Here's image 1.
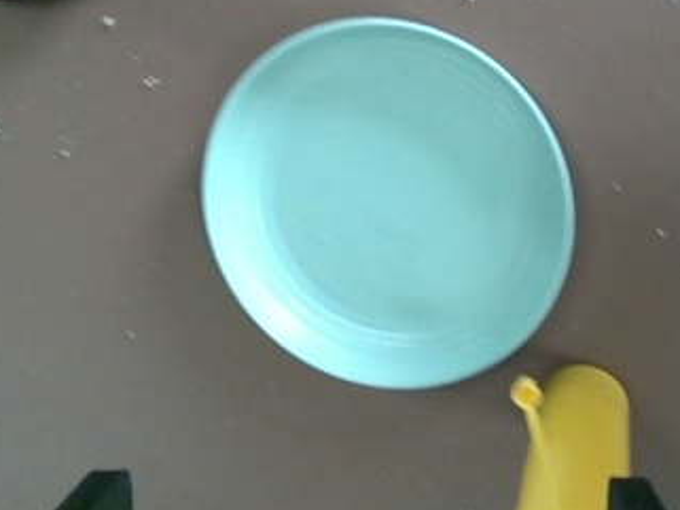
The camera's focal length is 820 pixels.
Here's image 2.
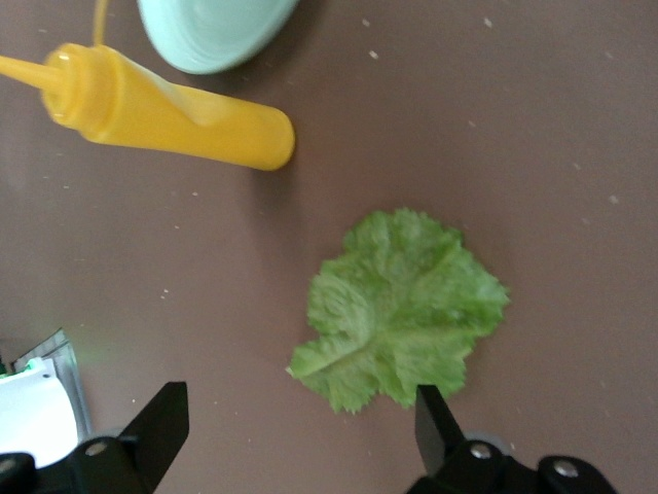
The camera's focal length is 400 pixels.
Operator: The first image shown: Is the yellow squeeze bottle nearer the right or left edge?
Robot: Right.
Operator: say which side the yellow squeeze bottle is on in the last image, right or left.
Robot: Left.
